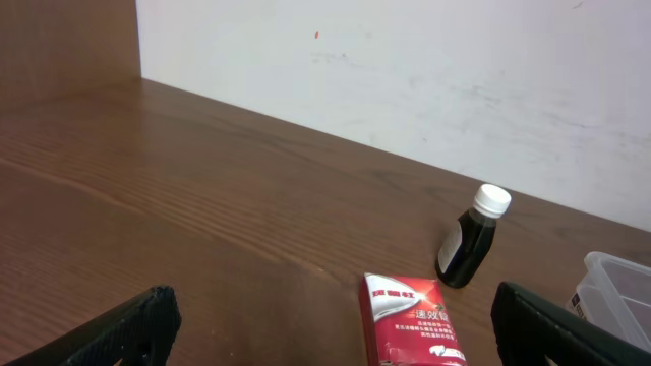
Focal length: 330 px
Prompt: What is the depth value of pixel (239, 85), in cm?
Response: Pixel (239, 85) sits about 63.1 cm away.

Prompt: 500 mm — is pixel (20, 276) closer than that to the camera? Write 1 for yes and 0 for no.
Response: 1

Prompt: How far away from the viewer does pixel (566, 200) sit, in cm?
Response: It's about 56.2 cm away.

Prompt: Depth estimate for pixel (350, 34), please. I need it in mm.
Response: About 536 mm.

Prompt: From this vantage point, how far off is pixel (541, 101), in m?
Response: Maybe 0.504 m.

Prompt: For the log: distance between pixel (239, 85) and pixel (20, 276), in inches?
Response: Approximately 18.0 in.

